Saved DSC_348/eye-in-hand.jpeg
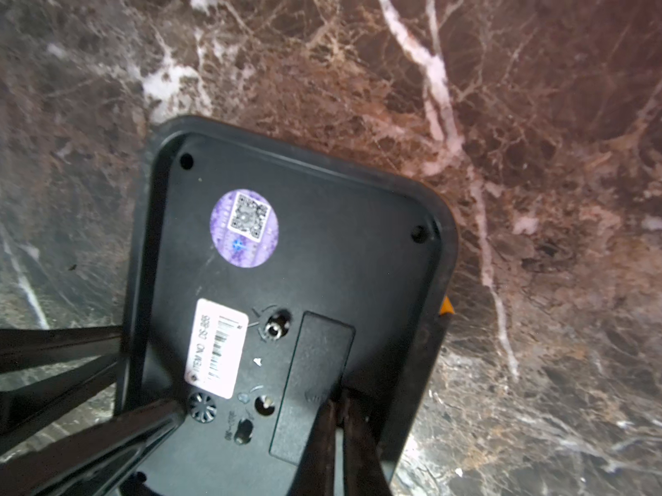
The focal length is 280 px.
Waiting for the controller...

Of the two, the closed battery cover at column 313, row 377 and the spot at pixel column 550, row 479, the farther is the spot at pixel column 550, row 479.
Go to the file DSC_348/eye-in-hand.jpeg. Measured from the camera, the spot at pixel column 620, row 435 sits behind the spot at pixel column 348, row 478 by 5 centimeters.
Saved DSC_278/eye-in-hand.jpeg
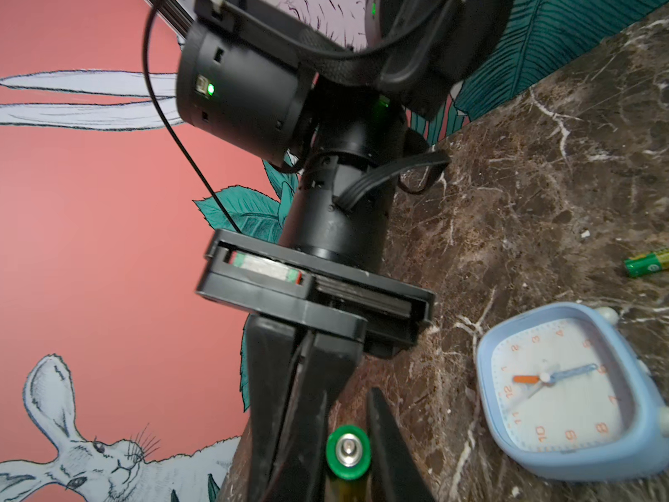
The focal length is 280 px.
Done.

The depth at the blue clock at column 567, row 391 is 17 centimeters.
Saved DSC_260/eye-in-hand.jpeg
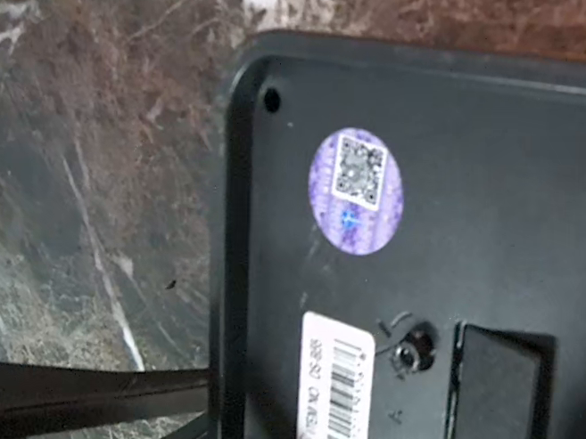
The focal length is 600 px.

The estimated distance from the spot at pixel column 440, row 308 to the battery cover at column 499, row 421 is 2 centimeters.
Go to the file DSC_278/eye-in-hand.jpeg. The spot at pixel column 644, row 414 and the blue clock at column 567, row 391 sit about 4 centimeters from each other.
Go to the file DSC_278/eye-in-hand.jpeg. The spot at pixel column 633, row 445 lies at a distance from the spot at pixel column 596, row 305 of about 11 centimeters.
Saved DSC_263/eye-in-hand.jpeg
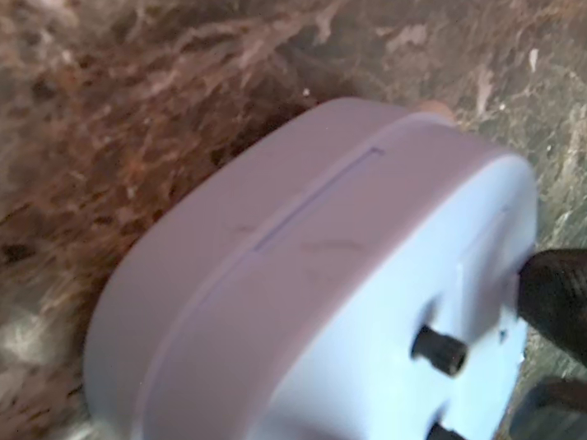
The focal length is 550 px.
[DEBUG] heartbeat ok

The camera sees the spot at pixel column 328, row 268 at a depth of 9 centimeters.
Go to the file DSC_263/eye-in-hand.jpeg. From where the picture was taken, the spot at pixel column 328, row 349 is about 8 centimeters away.
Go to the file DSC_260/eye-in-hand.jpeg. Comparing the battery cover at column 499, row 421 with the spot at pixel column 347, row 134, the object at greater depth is the spot at pixel column 347, row 134.
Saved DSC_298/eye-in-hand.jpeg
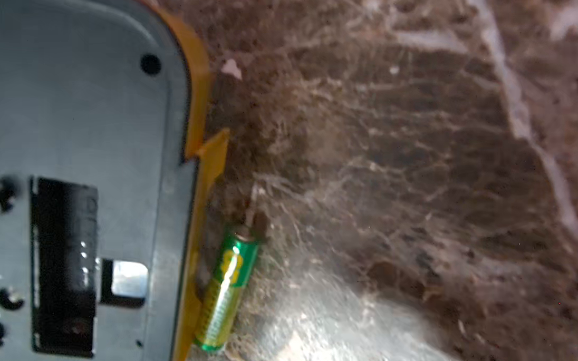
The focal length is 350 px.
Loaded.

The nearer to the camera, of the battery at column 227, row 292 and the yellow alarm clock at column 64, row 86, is the yellow alarm clock.
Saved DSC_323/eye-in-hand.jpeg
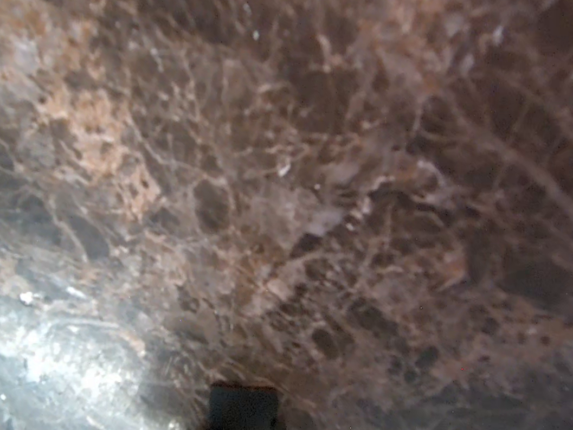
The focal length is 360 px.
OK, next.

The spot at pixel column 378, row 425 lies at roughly 9 centimeters from the camera.
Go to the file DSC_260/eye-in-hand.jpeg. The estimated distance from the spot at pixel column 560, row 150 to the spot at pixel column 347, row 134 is 4 centimeters.
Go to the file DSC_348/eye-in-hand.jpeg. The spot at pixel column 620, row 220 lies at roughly 10 centimeters from the camera.
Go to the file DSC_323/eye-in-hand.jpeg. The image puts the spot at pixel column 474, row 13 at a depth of 8 centimeters.
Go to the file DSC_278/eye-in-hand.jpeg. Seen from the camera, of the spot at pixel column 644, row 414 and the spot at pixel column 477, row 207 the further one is the spot at pixel column 477, row 207.
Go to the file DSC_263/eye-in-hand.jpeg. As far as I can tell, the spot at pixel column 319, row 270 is 9 centimeters from the camera.
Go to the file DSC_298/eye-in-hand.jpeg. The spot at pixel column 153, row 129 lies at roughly 9 centimeters from the camera.
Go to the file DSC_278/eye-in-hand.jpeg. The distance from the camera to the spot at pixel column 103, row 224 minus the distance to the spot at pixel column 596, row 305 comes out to 24 centimeters.
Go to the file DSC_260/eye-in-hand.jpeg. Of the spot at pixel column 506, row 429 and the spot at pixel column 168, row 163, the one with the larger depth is the spot at pixel column 168, row 163.
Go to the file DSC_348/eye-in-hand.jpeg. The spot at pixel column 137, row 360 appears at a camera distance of 10 centimeters.
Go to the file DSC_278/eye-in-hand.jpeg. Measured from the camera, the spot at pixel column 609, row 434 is 15 centimeters away.
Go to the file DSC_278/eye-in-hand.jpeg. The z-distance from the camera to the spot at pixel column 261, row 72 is 13 centimeters.
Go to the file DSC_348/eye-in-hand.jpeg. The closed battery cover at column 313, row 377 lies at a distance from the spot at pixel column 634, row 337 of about 13 centimeters.
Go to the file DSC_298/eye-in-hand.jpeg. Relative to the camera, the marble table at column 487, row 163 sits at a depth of 9 centimeters.
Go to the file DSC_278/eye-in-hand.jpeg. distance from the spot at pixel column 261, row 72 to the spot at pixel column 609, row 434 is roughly 25 centimeters
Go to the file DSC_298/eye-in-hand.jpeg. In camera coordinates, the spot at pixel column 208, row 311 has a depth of 13 centimeters.
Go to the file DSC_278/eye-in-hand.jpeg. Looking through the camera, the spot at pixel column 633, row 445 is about 13 centimeters away.
